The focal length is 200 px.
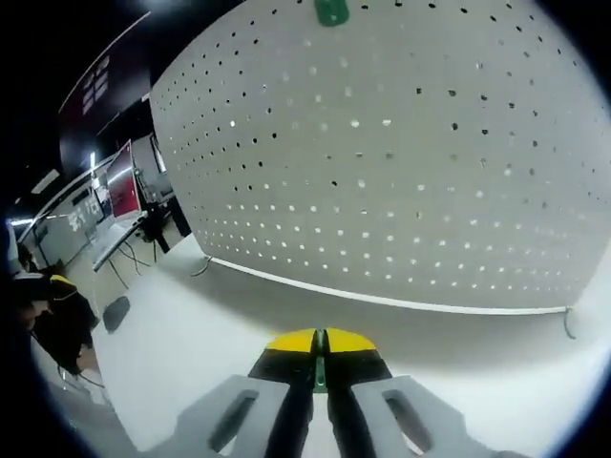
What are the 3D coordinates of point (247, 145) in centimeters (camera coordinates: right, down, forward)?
(-7.3, -9.3, 18.8)

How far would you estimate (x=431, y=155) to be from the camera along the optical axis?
5.00 inches

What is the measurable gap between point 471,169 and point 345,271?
0.17 meters

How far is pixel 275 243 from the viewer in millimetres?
258

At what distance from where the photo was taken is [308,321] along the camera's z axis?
0.779 ft

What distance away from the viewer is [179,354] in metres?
0.20

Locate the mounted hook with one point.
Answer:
(331, 11)

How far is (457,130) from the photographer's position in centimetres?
10.6

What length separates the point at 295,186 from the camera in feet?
0.64

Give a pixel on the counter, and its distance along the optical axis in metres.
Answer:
(191, 334), 0.230 metres

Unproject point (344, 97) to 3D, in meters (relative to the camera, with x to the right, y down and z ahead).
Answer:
(0.020, -0.105, 0.128)

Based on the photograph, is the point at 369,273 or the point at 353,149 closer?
the point at 353,149

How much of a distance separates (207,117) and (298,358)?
254 millimetres

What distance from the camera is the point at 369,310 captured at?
0.23 metres

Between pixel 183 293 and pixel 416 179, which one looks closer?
pixel 416 179

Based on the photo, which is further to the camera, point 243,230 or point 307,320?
point 243,230

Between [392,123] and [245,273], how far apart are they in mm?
314

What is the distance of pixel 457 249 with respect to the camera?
0.517 ft

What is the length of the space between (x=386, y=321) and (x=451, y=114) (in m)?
0.22
